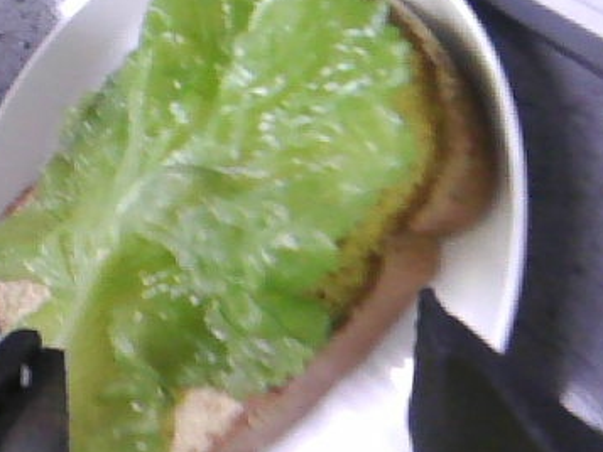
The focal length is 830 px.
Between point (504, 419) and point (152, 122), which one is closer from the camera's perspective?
point (504, 419)

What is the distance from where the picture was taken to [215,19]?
0.648 feet

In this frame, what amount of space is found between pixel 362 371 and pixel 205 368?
0.035 meters

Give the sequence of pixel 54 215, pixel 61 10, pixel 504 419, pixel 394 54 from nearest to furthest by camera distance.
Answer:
pixel 504 419 < pixel 394 54 < pixel 54 215 < pixel 61 10

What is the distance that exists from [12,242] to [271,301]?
84 millimetres

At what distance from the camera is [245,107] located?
17.4 centimetres

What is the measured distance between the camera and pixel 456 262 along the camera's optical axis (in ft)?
0.598

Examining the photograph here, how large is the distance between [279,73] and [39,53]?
0.119 meters

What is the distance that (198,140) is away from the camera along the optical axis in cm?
18.0

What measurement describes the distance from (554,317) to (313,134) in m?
0.061

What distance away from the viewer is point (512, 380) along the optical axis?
0.097 meters

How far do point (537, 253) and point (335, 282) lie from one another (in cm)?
4.3

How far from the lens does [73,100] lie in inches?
10.39

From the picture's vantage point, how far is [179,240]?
17.6 cm

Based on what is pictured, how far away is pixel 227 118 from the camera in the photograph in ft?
0.578

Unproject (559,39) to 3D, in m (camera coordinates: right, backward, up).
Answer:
(0.055, -0.183, 0.040)

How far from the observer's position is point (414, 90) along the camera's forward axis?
0.164 m

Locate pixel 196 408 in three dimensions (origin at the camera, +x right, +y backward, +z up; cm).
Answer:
(-2.4, -19.1, -4.1)

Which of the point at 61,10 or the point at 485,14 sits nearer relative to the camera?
the point at 485,14

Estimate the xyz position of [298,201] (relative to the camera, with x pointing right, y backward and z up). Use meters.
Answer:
(-0.001, -0.165, 0.005)

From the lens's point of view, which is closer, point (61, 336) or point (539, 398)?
point (539, 398)

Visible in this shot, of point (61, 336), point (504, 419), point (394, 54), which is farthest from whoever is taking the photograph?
point (61, 336)
